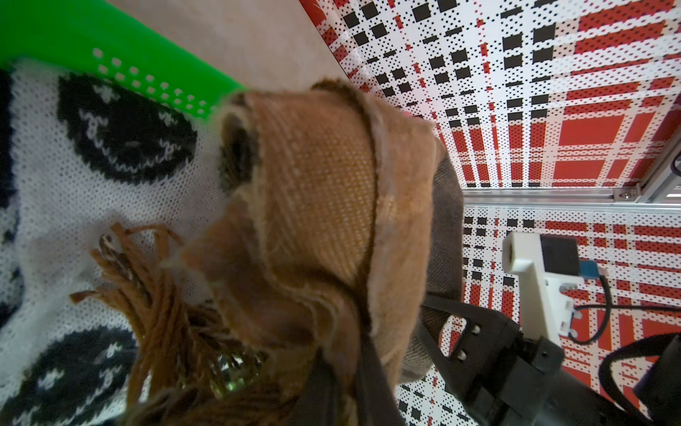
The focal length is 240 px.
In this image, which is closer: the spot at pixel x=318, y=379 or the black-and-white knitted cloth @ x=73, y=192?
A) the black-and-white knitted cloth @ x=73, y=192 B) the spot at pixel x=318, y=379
B
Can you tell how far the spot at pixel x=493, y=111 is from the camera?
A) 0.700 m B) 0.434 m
B
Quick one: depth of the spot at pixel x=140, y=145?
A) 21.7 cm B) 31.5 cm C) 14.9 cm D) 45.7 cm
C
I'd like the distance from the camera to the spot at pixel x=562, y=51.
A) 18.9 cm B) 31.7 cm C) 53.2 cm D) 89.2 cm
B
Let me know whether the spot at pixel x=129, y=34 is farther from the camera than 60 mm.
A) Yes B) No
A
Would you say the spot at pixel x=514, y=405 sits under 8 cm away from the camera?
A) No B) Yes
A
